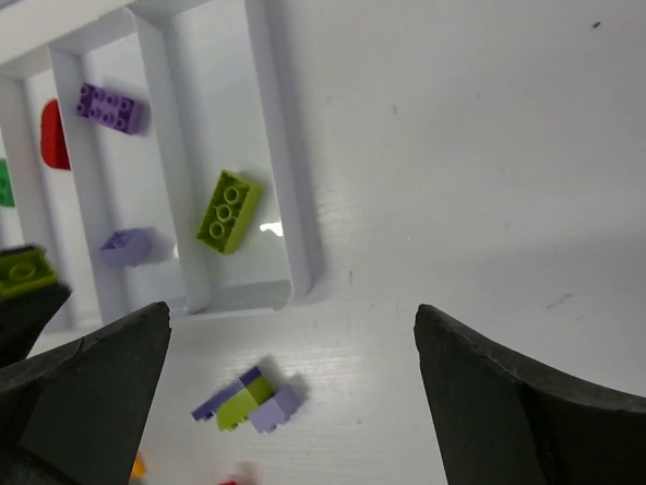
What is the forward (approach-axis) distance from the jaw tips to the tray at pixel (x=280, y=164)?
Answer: 19.5 cm
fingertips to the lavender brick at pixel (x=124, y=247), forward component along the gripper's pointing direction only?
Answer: 16.7 cm
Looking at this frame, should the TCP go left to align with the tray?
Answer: Yes
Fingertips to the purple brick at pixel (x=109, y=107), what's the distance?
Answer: 32.8 cm
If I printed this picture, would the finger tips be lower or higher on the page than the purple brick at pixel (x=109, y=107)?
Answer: Lower
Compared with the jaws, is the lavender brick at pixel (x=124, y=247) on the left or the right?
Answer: Left
